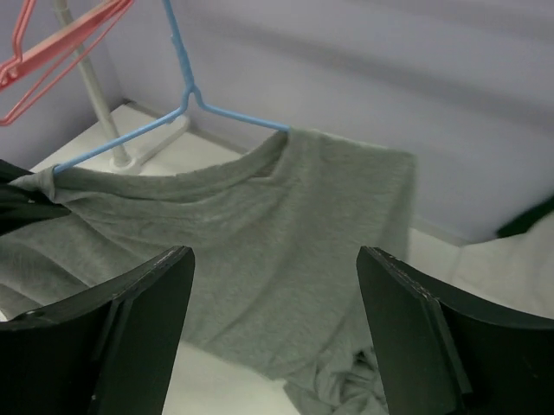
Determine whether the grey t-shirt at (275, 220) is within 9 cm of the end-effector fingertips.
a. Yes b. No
b. No
